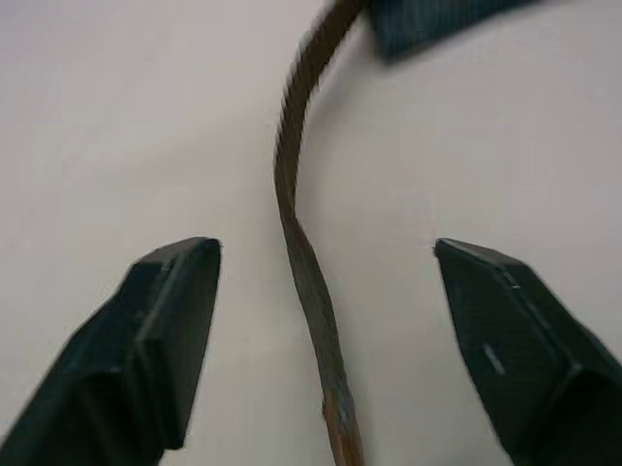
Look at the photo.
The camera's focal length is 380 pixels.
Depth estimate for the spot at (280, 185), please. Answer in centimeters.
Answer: About 13.3 centimeters.
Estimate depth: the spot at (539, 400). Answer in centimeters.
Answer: About 6.0 centimeters.
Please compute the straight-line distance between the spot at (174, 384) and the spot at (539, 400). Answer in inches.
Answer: About 2.3 inches.
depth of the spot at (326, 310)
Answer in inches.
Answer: About 4.6 inches.
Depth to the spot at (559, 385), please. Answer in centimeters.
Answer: About 5.7 centimeters.
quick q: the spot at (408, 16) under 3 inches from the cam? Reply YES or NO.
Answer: NO.
